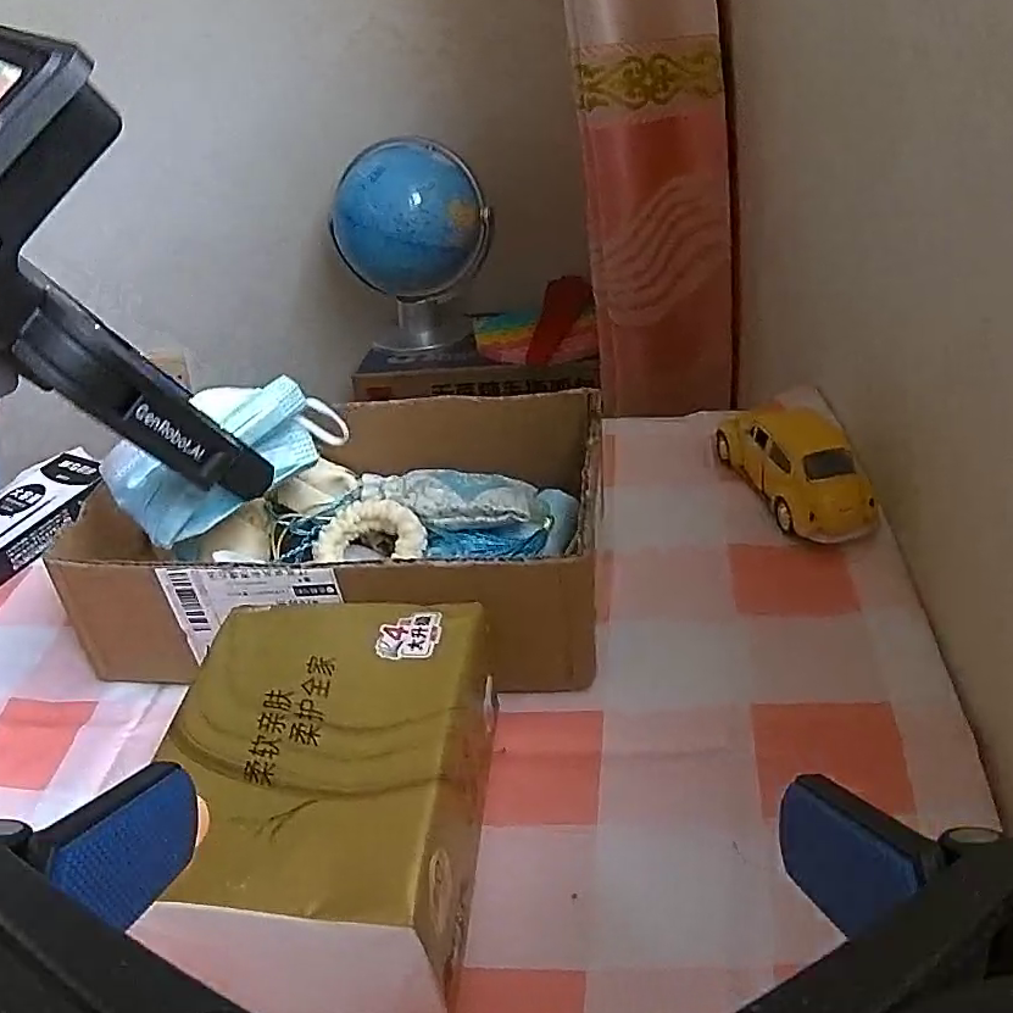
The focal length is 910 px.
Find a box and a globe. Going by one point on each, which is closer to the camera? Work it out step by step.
Box: pixel (146, 613), depth ≈ 35.4 cm
Globe: pixel (411, 211), depth ≈ 106.0 cm
Depths: 35.4 < 106.0
Answer: box
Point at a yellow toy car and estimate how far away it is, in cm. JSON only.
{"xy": [790, 454], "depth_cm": 41.8}
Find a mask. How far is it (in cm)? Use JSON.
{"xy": [268, 415], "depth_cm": 34.6}
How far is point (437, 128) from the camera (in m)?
1.178
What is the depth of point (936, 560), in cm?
35.6
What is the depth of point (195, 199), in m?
1.256
